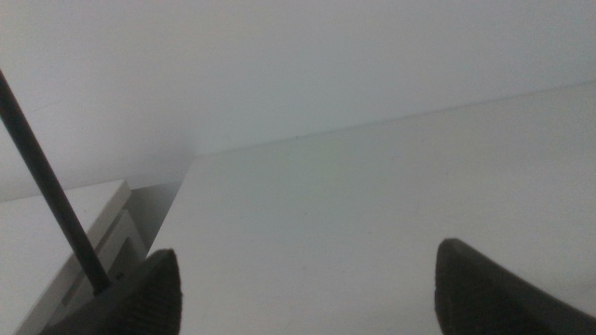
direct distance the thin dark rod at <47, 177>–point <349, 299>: 0.311 meters.
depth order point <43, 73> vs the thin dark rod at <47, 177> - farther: Point <43, 73>.
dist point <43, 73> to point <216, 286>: 0.439 meters.
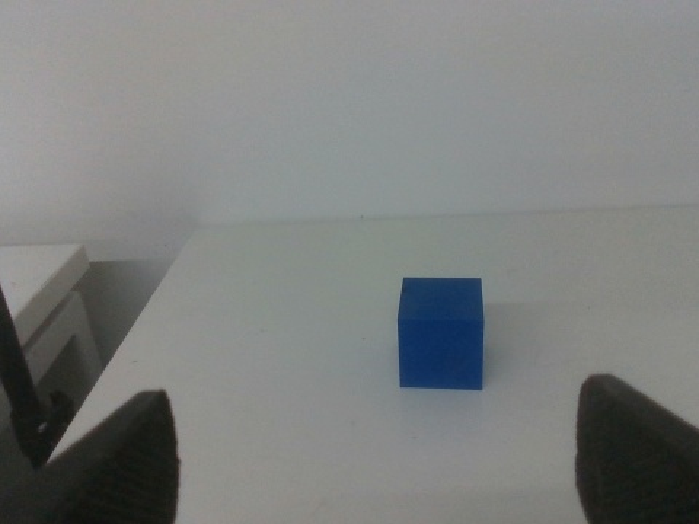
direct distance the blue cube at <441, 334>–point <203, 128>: 0.348 meters.
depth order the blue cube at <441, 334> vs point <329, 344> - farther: Point <329, 344>.
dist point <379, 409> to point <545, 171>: 0.330 meters.
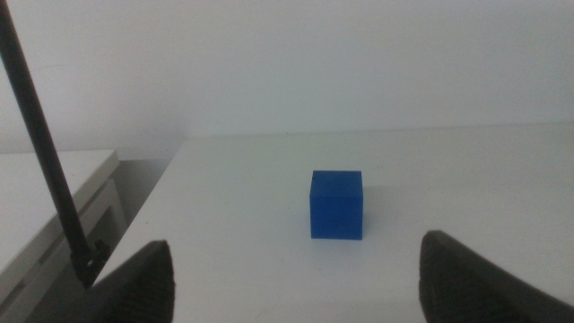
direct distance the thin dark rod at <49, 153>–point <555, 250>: 0.495 meters.
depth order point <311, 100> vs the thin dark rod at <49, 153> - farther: Point <311, 100>.
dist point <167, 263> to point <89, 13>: 0.582 meters.
